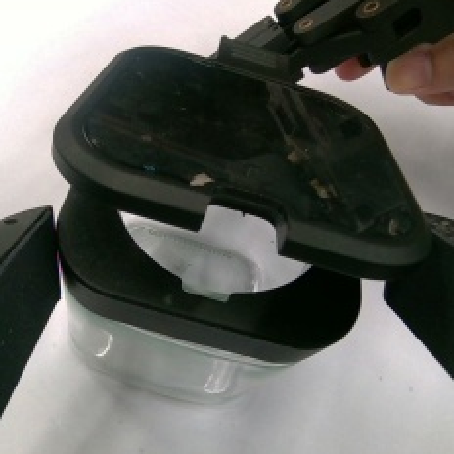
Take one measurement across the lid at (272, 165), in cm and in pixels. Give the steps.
Physical span ≈ 7.2 cm
Edge pixels: (72, 107), (420, 209)
Span in the image = √((420 − 72)² + (209 − 107)²) = 363 px
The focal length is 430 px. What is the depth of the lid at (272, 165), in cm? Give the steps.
Depth = focal length × physical span ÷ span in the image = 430 × 7.2 ÷ 363 = 8.5 cm
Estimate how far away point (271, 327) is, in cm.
9.4
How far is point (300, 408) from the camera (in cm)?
16.5
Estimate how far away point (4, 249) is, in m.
0.078
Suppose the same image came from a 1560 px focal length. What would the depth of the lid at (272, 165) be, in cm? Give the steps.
Depth = focal length × physical span ÷ span in the image = 1560 × 7.2 ÷ 363 = 30.9 cm
